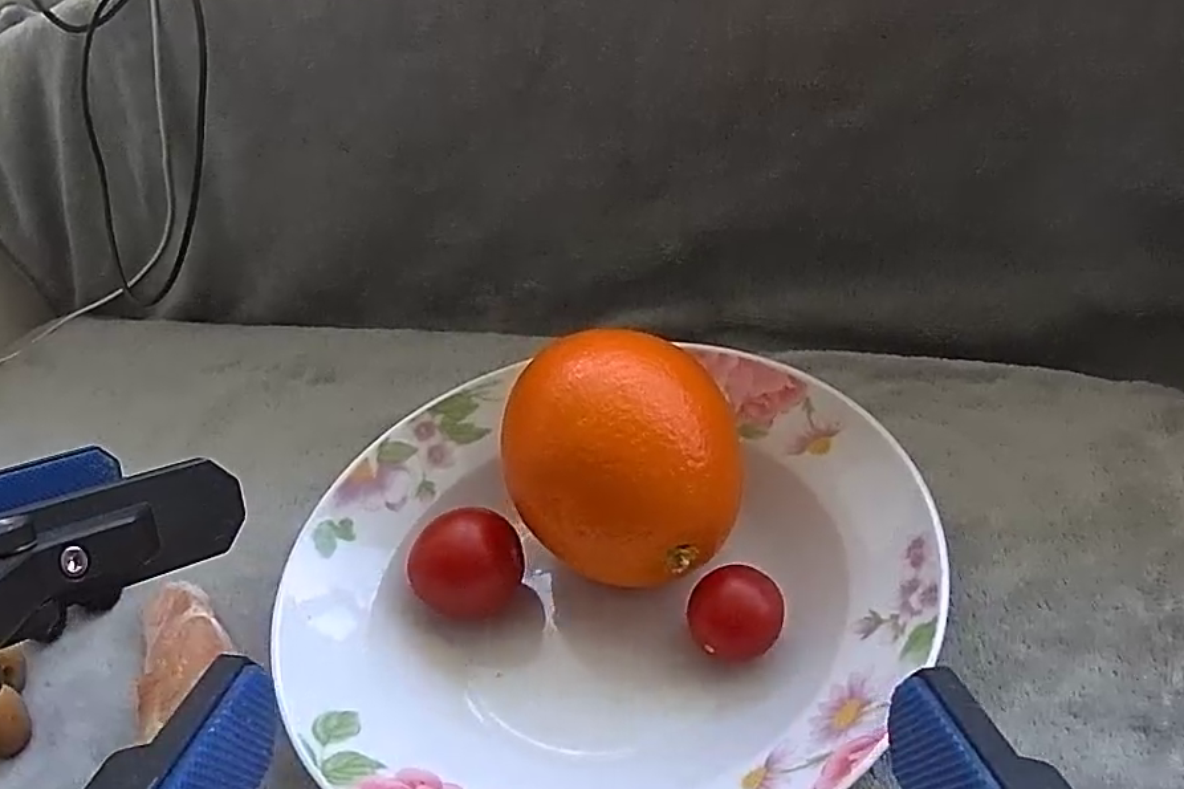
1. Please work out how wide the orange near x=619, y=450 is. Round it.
approx. 6 cm
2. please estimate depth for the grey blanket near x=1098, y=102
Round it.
approx. 22 cm
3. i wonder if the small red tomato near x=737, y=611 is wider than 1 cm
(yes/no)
yes
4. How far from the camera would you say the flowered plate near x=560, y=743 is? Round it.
approx. 20 cm
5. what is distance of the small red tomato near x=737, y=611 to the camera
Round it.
approx. 20 cm
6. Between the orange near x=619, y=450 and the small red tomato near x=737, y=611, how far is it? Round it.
approx. 5 cm
